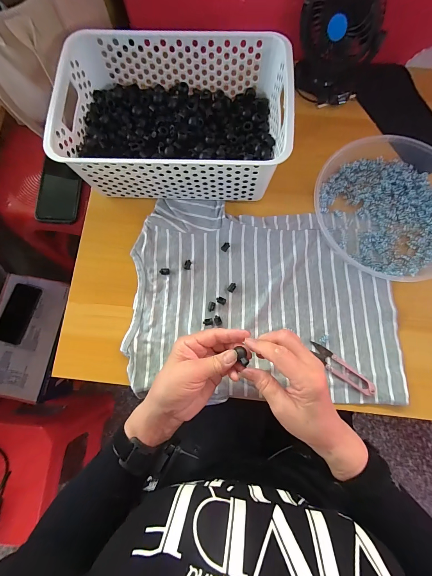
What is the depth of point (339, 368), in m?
0.36
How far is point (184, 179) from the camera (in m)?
0.34
